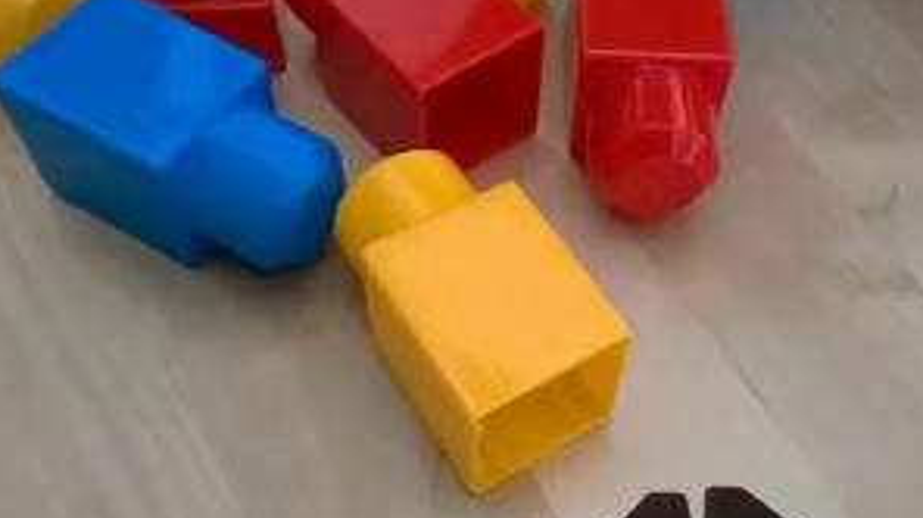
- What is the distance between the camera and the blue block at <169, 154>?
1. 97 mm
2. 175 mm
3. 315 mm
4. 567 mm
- 2
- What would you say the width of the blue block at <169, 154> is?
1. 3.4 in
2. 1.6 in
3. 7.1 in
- 2
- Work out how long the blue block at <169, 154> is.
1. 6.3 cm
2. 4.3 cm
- 1
